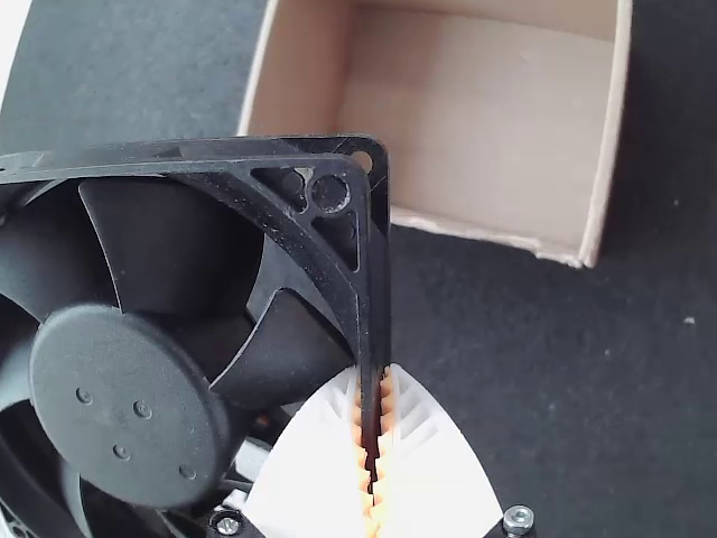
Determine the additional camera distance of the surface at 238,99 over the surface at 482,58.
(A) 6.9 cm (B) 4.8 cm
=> A
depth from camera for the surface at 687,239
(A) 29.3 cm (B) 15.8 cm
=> A
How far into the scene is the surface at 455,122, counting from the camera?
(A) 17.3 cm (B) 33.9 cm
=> B
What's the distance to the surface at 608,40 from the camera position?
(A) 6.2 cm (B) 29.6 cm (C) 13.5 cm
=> B
